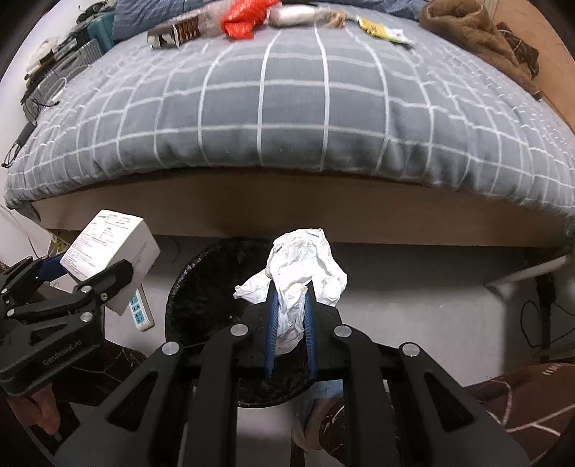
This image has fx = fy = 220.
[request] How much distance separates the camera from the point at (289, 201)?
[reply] 0.261 m
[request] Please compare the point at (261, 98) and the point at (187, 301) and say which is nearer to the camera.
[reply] The point at (261, 98)
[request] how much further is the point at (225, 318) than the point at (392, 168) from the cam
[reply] 0.305 m
